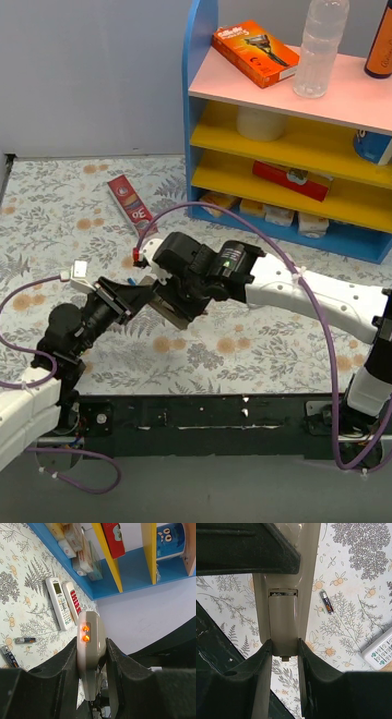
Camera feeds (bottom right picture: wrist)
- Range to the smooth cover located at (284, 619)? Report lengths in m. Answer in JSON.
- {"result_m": 0.136}
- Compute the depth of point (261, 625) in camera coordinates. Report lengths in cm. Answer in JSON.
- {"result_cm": 14.6}
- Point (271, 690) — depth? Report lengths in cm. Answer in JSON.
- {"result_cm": 34.8}
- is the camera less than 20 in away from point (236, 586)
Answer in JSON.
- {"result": true}
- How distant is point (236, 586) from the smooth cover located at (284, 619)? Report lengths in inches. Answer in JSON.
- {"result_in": 6.9}
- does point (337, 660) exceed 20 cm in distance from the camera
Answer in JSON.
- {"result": true}
